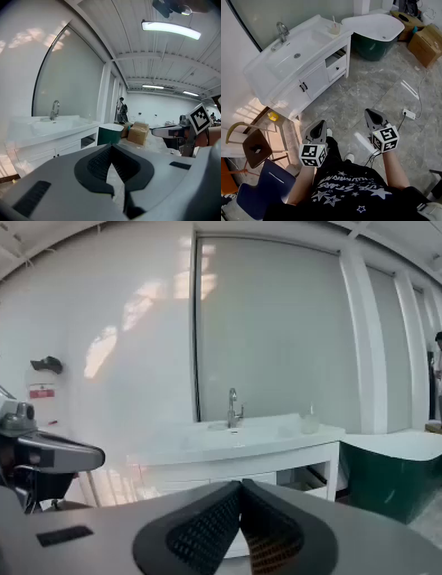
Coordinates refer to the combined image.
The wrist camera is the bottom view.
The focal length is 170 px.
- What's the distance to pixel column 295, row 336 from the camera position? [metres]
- 1.329 metres.
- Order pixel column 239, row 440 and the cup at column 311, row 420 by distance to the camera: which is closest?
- The cup at column 311, row 420.
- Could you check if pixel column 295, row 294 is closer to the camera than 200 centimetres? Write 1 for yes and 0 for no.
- 1
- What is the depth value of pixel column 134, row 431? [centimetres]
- 114.5 centimetres.
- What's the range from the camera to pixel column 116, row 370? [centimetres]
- 114.6 centimetres.
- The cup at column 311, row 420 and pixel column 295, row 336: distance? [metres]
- 0.886 metres.
